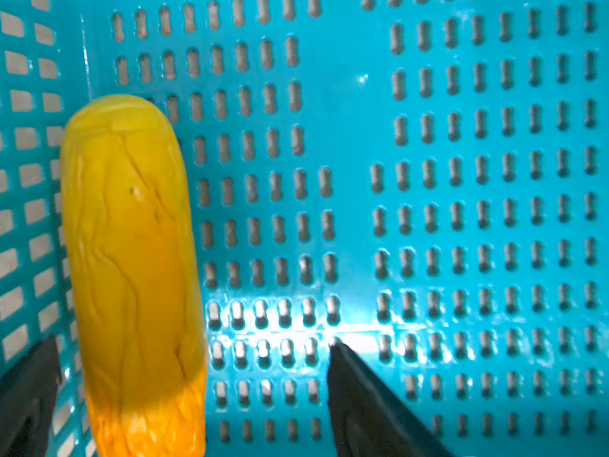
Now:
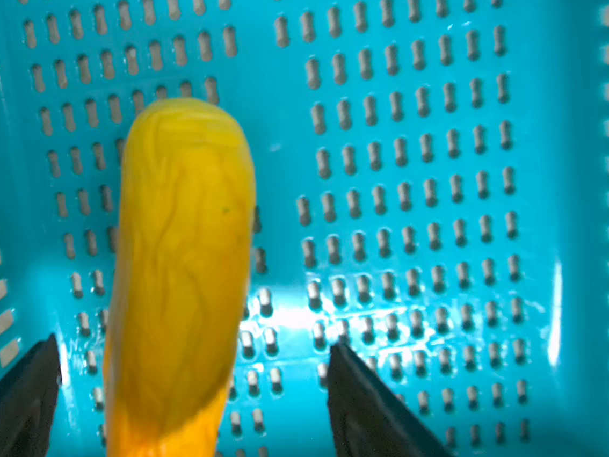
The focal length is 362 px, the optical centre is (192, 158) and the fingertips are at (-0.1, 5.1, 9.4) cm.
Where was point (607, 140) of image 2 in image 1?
out of view
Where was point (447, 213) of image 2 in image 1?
[525, 234]
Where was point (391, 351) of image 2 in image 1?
[457, 370]
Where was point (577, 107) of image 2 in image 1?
out of view
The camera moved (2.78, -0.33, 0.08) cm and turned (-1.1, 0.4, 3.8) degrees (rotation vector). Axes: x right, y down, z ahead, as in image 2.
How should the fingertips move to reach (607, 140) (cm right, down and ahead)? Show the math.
Same point in image 1: out of view, so can't triangulate
Depth by eye ~ 11.0 cm
Right of the camera = (x - centre x) * depth / focal length = (607 - 192) * 11.0 / 362 = 12.6 cm
Down from the camera = (y - centre y) * depth / focal length = (140 - 158) * 11.0 / 362 = -0.5 cm
Offset = (right, down, depth) - fingertips = (12.6, -0.5, 11.0) - (-0.1, 5.1, 9.4) = (12.7, -5.6, 1.6) cm
Is that point where the fingertips would close? no
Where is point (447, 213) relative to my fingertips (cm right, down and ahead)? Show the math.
Same point in image 1: (525, 234)
Lens distortion: small
Without the rotation = (525, 234) rotated by (1.1, -0.4, -3.8) degrees = (523, 204)
Parallax in x = 523 - 447 = 76 px
Pixels from centre = 523 - 192 = 331 px
Depth = (focal length * move right - pixels from centre * move ahead) / parallax = (362 * 2.78 - 331 * 0.08) / 76 = (1006.36 - 26.48) / 76 = 979.88 / 76 = 12.9 cm
Right of the camera ~ 9.2 cm
Down from the camera ~ 1.8 cm
Offset = (right, down, depth) - fingertips = (9.2, 1.8, 12.9) - (-0.1, 5.1, 9.4) = (9.3, -3.3, 3.5) cm
Is that point where the fingertips would close? no
